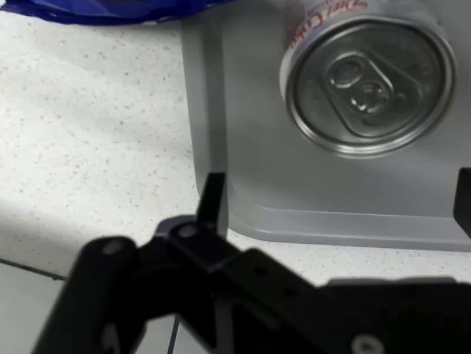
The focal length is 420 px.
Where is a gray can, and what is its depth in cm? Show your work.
Pixel: (367, 64)
Edges: (286, 45), (448, 45)
Size in pixels = 448 − 286 = 162 px
Physical size ≈ 4.9 cm
Depth = focal length × physical size / size in pixels = 420 × 4.9 / 162 = 12.7 cm
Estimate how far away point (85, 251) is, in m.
0.104
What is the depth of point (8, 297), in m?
0.363
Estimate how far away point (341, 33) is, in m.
0.124
